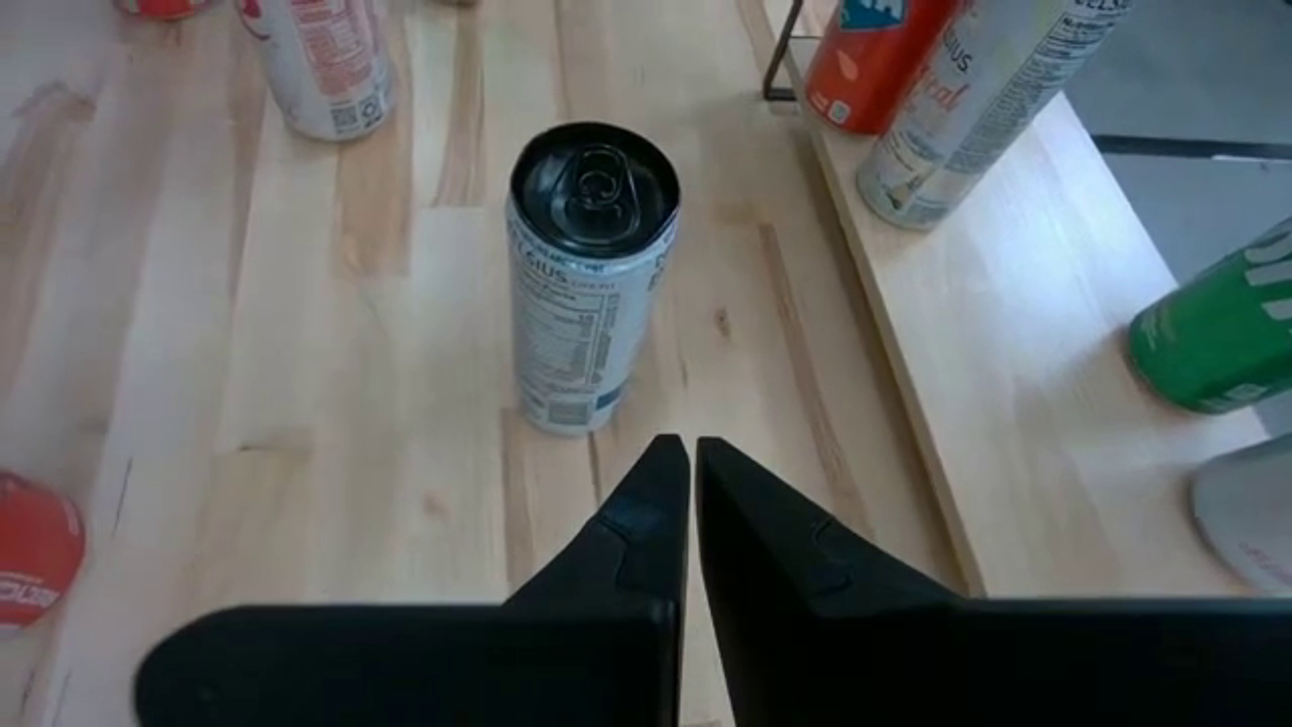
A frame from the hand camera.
<question>depth relative to the camera, the slim dark-topped can at <594, 202> vs the silver can at <326, 61>: farther or closer?</question>
<answer>closer</answer>
<question>Is the slim dark-topped can at <594, 202> less than 8 cm wide from edge to edge? Answer yes or no.</question>
<answer>Yes</answer>
<question>Which lateral direction should the silver can at <326, 61> be displaced in so that it is horizontally centred in the frame, the camera remaining stationary?</question>
<answer>right</answer>
<question>In the displayed image, does the silver can at <326, 61> lie down or up relative to the slim dark-topped can at <594, 202>?</question>
<answer>up</answer>
<question>Answer right or left: where is the silver can at <326, 61> relative to the slim dark-topped can at <594, 202> in the photo?</question>
<answer>left</answer>
